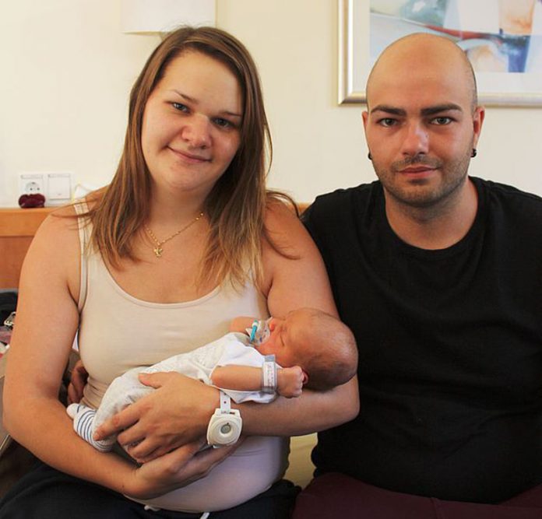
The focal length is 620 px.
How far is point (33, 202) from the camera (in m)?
2.232
